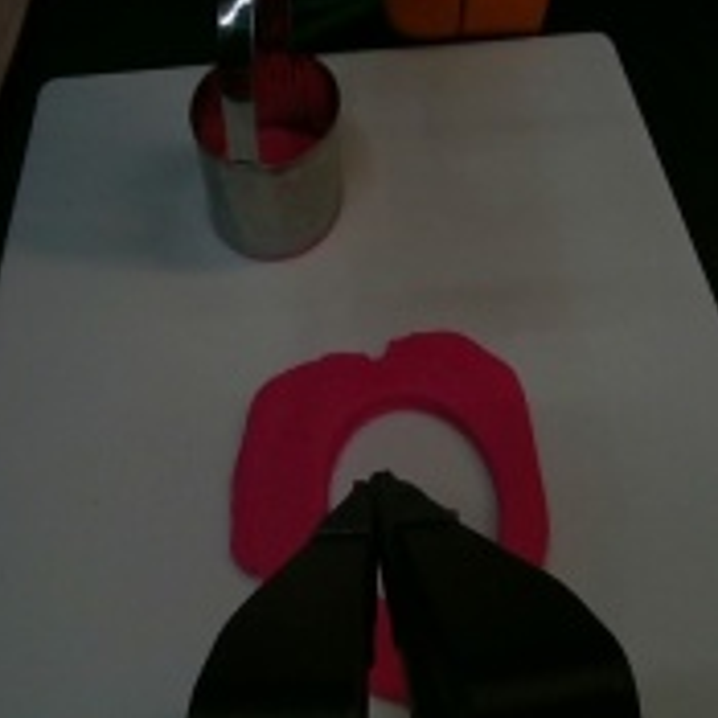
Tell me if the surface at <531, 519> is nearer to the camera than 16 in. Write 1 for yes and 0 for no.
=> 1
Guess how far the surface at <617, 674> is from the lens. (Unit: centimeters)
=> About 7.1 cm
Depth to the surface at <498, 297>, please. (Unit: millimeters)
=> About 267 mm
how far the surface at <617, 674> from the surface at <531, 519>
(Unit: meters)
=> About 0.152 m
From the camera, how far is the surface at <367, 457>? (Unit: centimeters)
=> About 23.6 cm
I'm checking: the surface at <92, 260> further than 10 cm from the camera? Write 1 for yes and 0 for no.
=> 1
